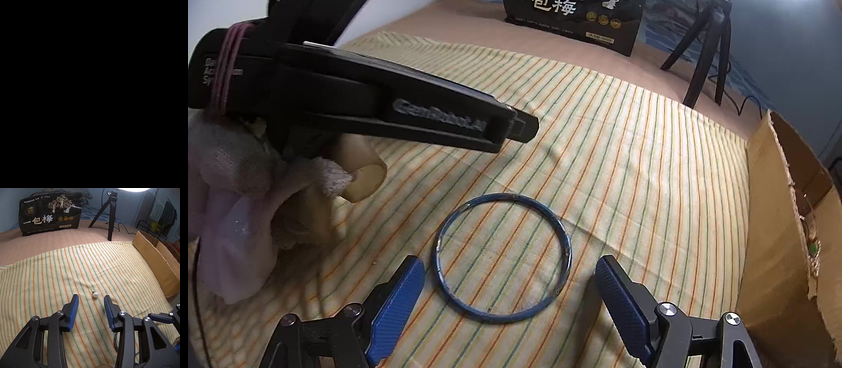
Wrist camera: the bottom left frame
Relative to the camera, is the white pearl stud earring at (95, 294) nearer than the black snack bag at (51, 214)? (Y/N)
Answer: Y
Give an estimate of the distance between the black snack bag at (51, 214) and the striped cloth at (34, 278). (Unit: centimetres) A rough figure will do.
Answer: The distance is about 24 centimetres.
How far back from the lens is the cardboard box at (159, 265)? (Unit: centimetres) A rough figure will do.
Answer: About 18 centimetres from the camera.
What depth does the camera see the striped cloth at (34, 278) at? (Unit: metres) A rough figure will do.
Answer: Approximately 0.13 metres.
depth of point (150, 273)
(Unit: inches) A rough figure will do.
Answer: I'd say 8 inches.
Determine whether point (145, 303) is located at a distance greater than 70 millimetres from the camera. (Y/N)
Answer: Y
